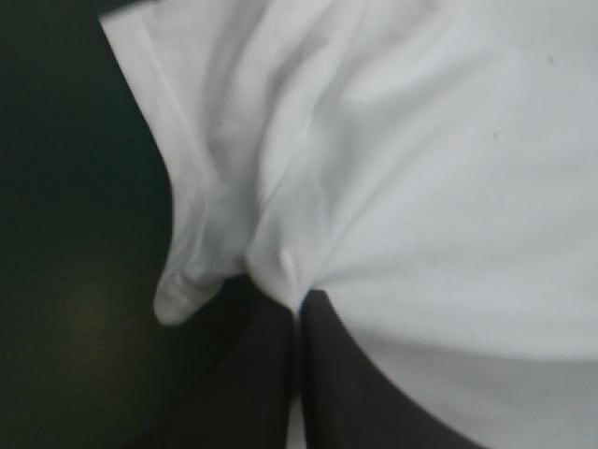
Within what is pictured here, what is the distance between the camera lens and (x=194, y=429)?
0.06m

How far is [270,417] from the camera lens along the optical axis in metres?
0.07

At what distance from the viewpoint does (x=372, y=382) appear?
76mm

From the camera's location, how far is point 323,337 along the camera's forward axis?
0.300 ft

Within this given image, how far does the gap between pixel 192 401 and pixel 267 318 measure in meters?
0.03

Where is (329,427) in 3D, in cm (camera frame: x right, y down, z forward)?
(0.5, 3.1, 6.4)

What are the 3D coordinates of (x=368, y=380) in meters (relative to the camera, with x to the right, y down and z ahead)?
(0.012, 0.030, 0.077)

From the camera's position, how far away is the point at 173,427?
0.06 metres

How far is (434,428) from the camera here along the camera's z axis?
0.06 m

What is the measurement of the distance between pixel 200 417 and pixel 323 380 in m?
0.02

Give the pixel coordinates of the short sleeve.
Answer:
(177,234)

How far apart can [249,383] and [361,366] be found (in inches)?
0.79

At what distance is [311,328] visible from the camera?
3.75 inches

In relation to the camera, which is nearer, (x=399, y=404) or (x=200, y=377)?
(x=399, y=404)

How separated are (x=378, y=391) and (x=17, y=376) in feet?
0.82

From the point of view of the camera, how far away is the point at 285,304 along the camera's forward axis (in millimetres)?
107
